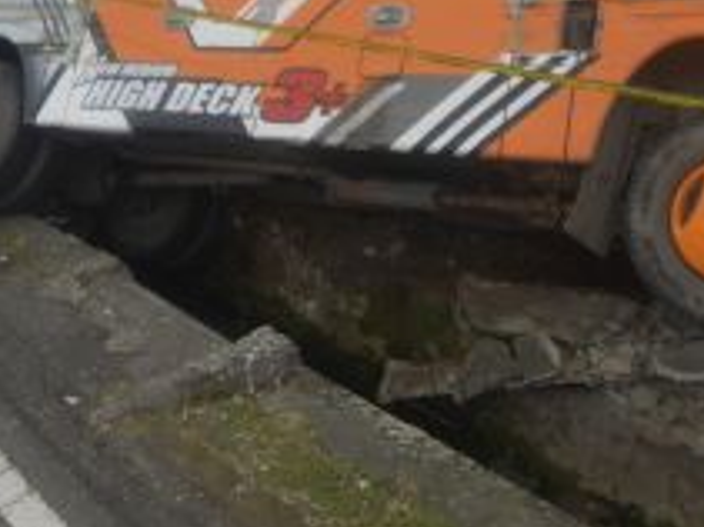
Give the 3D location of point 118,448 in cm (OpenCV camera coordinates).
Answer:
(-70, 55, 351)

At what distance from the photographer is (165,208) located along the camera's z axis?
591 cm

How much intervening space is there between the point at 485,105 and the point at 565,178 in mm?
458

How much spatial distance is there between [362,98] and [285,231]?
1.68 m

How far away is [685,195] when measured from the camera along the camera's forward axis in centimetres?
358

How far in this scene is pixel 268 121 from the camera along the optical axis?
14.5ft

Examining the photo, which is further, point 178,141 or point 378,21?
point 178,141

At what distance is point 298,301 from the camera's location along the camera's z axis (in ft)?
18.6

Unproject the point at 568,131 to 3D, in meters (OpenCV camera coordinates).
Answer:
(0.75, -0.45, 3.70)

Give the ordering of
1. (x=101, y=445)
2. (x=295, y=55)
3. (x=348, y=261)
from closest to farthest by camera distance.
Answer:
1. (x=101, y=445)
2. (x=295, y=55)
3. (x=348, y=261)

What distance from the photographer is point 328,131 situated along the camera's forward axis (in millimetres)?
4267

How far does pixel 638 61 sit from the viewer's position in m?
3.57

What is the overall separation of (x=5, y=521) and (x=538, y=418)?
74.0 inches

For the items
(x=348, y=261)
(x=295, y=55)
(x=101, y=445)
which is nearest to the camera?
(x=101, y=445)

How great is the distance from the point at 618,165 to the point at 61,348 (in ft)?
6.98

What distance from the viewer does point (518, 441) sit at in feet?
13.9

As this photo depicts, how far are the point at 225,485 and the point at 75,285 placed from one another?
1754 millimetres

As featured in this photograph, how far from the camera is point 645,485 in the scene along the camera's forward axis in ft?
12.4

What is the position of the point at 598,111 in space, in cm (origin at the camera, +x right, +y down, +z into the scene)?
(84, -52, 364)

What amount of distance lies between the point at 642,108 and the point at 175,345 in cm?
187

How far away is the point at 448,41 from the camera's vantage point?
12.9 ft

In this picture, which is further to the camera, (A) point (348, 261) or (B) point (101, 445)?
(A) point (348, 261)
